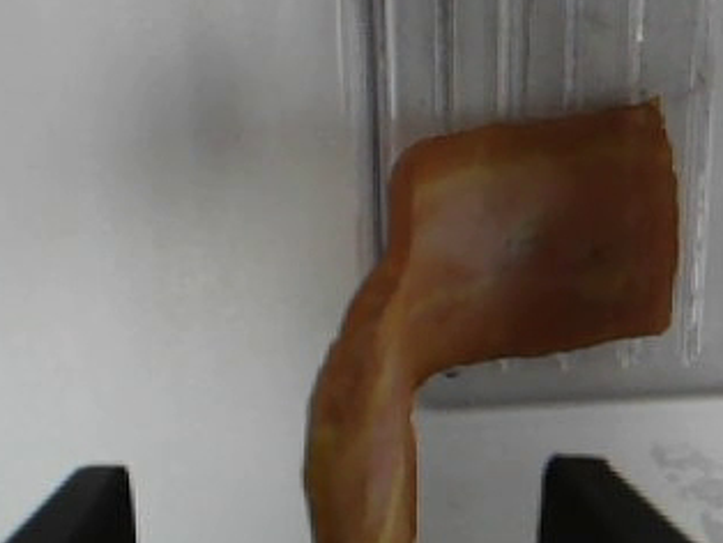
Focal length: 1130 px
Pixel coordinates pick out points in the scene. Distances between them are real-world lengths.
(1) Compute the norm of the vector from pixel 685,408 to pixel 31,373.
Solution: 12.1 cm.
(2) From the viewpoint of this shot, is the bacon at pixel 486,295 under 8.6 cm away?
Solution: No.
